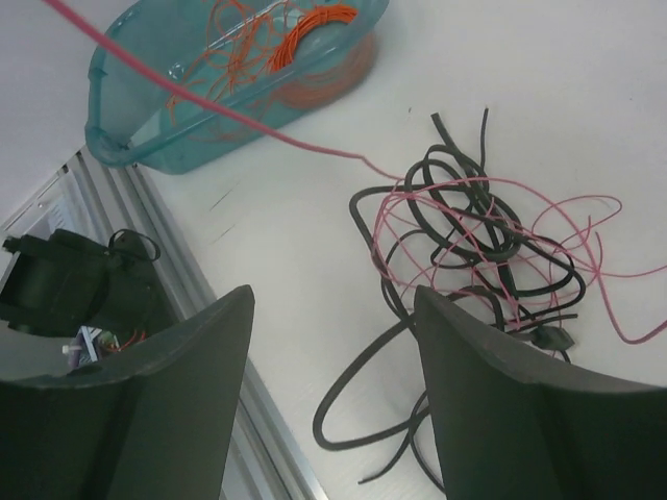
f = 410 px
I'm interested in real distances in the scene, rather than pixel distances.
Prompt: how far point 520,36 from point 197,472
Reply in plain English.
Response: Somewhere around 43.8 cm.

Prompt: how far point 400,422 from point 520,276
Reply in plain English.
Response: 14.4 cm or so.

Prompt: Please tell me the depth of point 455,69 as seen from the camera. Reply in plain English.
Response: Around 39.7 cm.

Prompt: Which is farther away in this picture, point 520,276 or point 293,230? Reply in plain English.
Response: Farther: point 293,230

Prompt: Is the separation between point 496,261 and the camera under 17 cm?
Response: no

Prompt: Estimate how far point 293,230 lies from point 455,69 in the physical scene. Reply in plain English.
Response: Approximately 22.5 cm.

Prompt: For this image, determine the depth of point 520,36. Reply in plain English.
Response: Point 520,36 sits about 38.1 cm away.

